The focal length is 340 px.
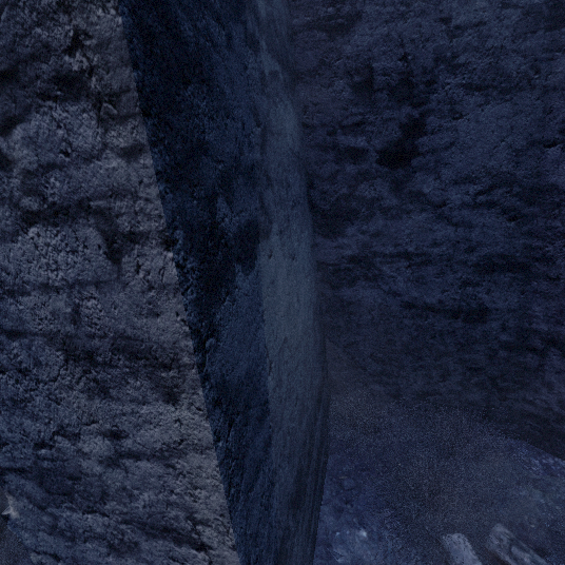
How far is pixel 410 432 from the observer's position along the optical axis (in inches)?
131

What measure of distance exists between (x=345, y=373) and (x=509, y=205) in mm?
2269

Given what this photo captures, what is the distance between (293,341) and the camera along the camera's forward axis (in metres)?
2.35

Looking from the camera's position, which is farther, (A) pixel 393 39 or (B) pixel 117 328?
(A) pixel 393 39

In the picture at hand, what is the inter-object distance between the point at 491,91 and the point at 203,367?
9.83ft

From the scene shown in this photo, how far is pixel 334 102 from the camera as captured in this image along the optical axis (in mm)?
2892

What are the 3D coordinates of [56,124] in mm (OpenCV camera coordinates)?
(-649, -454, 928)

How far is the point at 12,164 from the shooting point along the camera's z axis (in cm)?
101

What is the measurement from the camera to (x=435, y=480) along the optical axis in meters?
2.96

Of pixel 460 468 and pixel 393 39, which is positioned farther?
pixel 460 468

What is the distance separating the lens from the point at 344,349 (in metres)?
3.70

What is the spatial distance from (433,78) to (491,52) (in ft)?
1.38

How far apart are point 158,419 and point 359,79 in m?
2.92

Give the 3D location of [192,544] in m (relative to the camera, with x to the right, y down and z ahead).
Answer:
(-0.36, 1.04, 1.41)

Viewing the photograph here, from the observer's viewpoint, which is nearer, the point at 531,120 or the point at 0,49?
the point at 0,49

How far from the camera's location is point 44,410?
136 centimetres

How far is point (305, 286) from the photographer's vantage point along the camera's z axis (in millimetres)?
2812

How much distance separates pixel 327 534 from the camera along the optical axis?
2.82 metres

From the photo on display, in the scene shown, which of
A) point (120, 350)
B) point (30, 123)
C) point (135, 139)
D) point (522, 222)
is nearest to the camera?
point (135, 139)

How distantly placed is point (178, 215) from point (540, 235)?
3075 mm

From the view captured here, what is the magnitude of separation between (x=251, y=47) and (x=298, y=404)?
223 centimetres

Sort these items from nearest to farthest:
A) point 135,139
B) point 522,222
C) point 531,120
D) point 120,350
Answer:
point 135,139, point 120,350, point 531,120, point 522,222

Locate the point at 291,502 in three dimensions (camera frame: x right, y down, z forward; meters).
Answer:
(0.05, 1.32, 2.13)
